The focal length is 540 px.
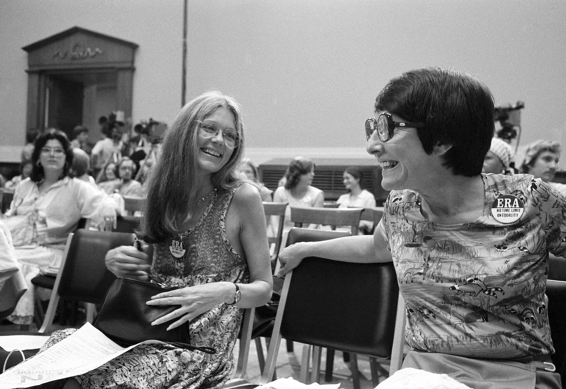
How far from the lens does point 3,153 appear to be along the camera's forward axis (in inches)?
454

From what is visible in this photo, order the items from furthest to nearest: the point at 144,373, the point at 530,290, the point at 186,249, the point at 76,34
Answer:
the point at 76,34
the point at 186,249
the point at 144,373
the point at 530,290

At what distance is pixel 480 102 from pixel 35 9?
12.4 m

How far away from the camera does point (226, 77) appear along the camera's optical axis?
1035 cm

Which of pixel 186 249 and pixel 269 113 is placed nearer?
pixel 186 249

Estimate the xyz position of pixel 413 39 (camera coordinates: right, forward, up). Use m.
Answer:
(2.20, 9.12, 2.61)

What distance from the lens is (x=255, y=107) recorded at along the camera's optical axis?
10188 millimetres

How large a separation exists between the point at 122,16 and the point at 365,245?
35.0 ft

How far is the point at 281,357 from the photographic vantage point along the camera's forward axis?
319 centimetres

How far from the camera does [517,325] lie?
1.04 metres

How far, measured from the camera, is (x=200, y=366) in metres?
1.40

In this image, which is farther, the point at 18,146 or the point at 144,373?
the point at 18,146

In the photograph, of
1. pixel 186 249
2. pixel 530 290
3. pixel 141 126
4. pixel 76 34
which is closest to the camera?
pixel 530 290

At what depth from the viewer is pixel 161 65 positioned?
10.7 m

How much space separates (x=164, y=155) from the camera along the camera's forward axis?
1.66 metres

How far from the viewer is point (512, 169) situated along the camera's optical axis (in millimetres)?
3086

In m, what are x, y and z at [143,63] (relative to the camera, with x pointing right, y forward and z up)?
(-2.77, 10.77, 2.60)

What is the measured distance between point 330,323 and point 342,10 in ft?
29.0

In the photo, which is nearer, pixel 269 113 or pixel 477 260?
pixel 477 260

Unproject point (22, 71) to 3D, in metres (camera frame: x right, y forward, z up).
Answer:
(-5.55, 11.54, 2.63)

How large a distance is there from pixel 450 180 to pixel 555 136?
8.26m

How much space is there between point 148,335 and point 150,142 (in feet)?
26.6

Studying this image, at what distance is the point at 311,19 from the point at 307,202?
5.35m
